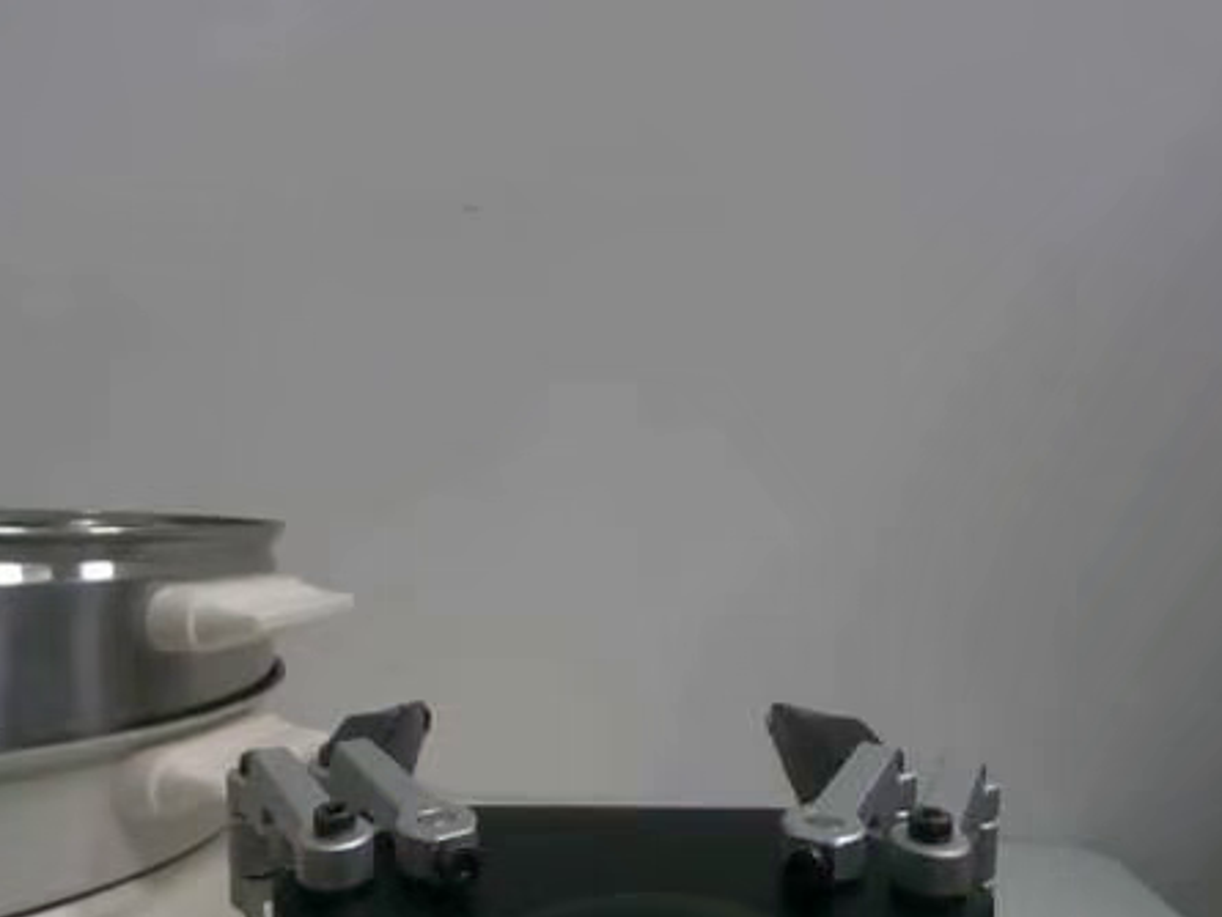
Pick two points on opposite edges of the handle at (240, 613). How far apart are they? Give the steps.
True span ≈ 8.5 cm
Edges: (145, 622), (350, 603)
Span in pixels = √((350 − 145)² + (622 − 603)²) = 206 px
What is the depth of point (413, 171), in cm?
70.5
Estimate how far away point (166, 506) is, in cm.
74.6
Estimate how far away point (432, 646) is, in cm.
71.4
